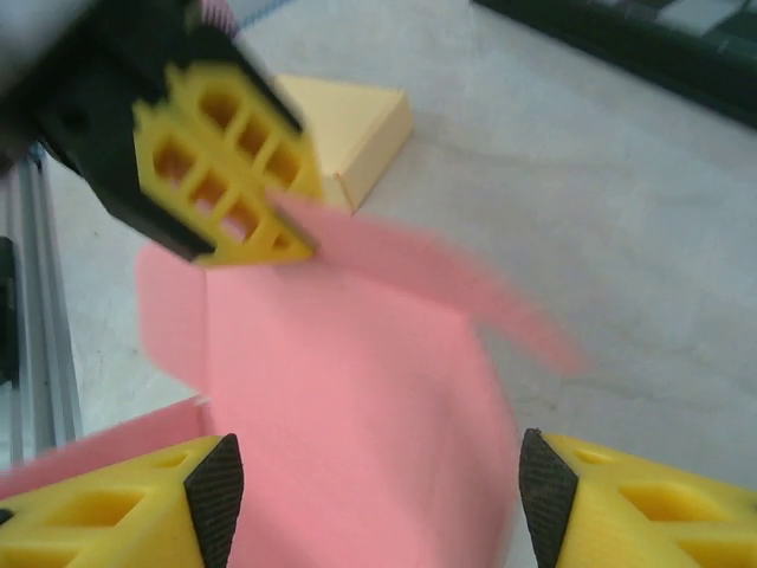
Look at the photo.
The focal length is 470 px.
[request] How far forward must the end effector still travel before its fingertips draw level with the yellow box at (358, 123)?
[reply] Approx. 331 millimeters
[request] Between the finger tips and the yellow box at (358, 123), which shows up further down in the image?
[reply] The finger tips
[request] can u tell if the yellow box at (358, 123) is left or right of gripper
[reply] Left
